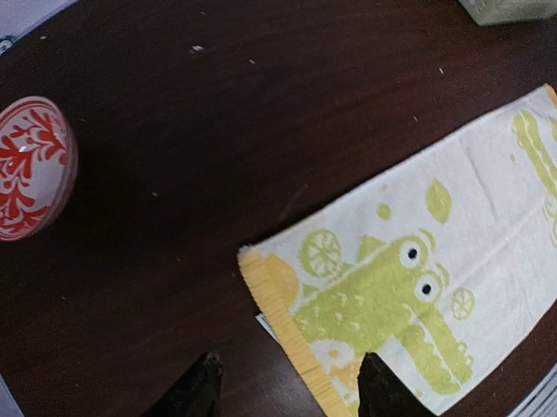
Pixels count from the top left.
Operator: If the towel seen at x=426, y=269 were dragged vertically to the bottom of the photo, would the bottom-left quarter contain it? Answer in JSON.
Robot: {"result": "no"}
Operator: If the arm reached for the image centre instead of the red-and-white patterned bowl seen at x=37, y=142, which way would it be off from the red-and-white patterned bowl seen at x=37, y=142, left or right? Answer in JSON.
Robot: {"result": "right"}
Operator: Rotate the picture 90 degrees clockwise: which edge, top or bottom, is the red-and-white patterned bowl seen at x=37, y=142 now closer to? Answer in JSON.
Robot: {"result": "top"}
